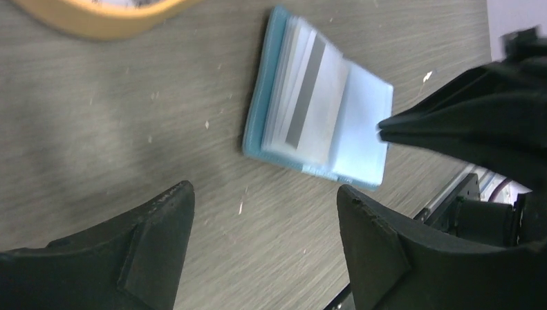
Taking the point at 4,214 as the reference, the point at 449,71 is farther away by 30.0 cm.
From where the picture was taken, the holder seen at 256,124 is about 19.1 cm away.
Given the point at 281,45 and the point at 503,15, the farther one from the lens is the point at 503,15.
From the point at 281,45 to the holder seen at 256,124 it is 5.8 cm.
